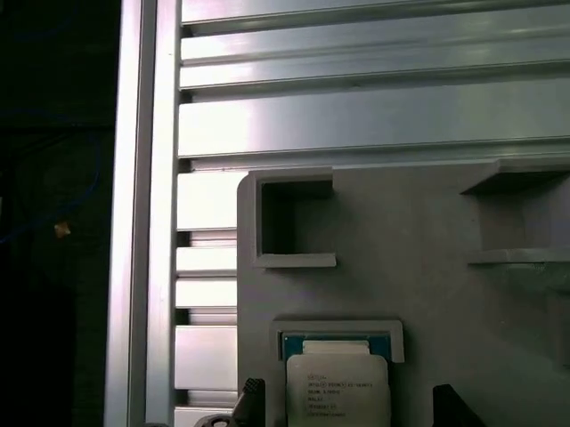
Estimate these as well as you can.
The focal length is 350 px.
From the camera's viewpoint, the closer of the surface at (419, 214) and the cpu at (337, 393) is the cpu at (337, 393).
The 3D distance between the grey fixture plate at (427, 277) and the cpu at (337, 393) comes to 6.6 centimeters.
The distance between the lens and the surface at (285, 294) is 16.9 centimeters.
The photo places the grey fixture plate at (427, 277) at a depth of 16.3 centimeters.
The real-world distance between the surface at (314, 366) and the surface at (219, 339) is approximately 5.3 centimeters.
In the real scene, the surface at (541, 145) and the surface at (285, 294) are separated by 14.5 centimeters, point to point.
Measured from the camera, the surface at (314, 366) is 14.8 centimeters away.
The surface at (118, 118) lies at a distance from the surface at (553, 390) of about 25.1 centimeters.
